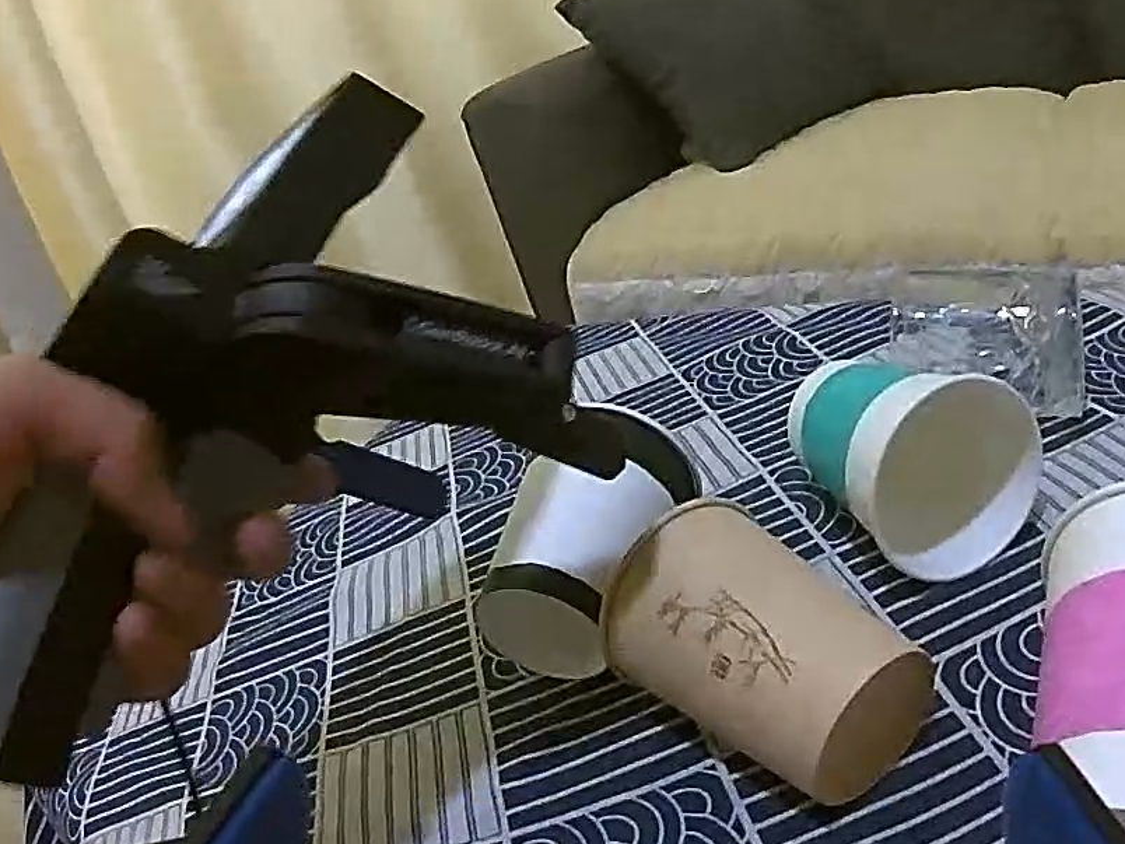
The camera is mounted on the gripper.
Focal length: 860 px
A bar sliding in from the left side of the image would reach which one last, the brown cup located at [733, 630] or the teal-banded cup located at [936, 459]?
Options: the teal-banded cup | the brown cup
-> the teal-banded cup
If the picture were gradually cropped from its right side, which of the black-banded white cup located at [571, 529] or the teal-banded cup located at [936, 459] would survive longer?
Options: the teal-banded cup | the black-banded white cup
-> the black-banded white cup
If a printer prints this photo starting from its top edge, which of the brown cup located at [733, 630] or the teal-banded cup located at [936, 459] gets printed first?
Options: the teal-banded cup | the brown cup
-> the teal-banded cup
In pixel coordinates with the origin at the top-left and y increasing downward, which has the larger y value: the brown cup located at [733, 630] or the teal-banded cup located at [936, 459]?
Options: the teal-banded cup | the brown cup
-> the brown cup
